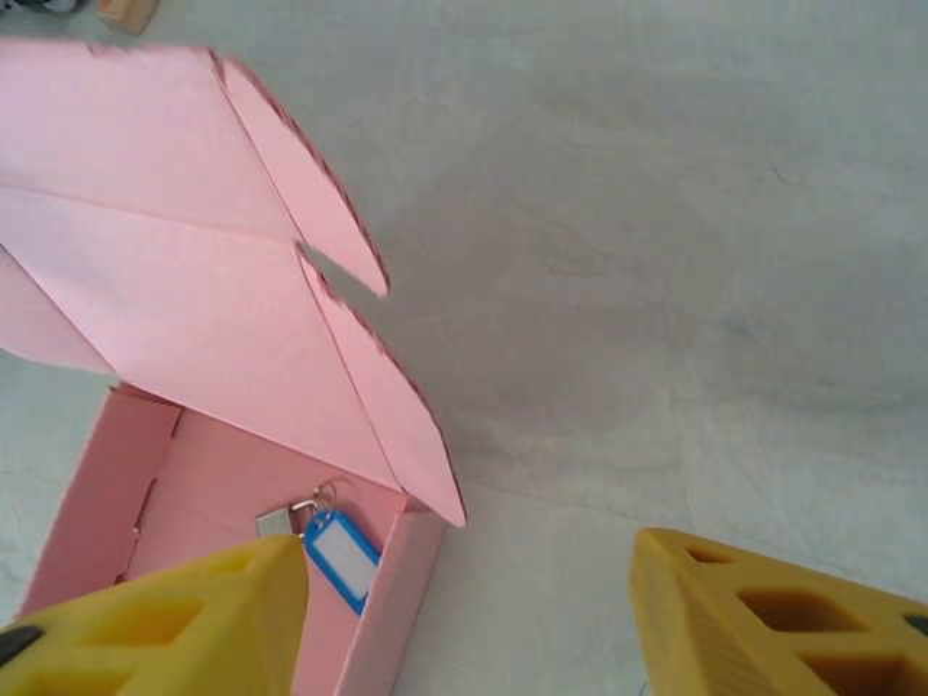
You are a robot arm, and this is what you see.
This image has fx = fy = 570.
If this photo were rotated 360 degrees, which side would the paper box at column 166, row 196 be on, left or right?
left

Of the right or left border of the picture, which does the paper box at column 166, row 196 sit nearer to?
left

